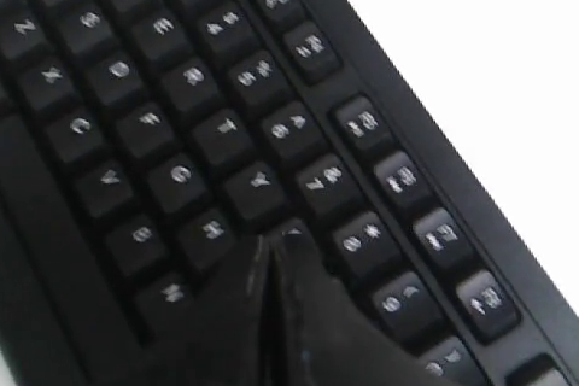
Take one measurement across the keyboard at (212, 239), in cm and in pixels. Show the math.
Real span ~ 14.1 cm
Edge pixels: (17, 382), (413, 94)
Span in pixels = sqrt((413 - 17)**2 + (382 - 94)**2) = 490 px
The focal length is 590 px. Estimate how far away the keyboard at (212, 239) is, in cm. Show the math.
Depth = focal length * real span / span in pixels = 590 * 14.1 / 490 = 17.0 cm
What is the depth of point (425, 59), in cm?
19.8
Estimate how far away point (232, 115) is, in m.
0.178
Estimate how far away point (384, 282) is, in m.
0.164
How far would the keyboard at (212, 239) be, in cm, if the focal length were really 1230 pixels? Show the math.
Depth = focal length * real span / span in pixels = 1230 * 14.1 / 490 = 35.4 cm
